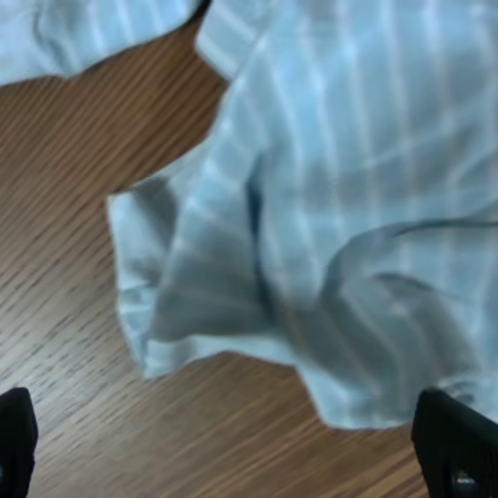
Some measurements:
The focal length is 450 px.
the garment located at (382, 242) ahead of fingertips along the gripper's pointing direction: 1.5 in
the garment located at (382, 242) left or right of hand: right
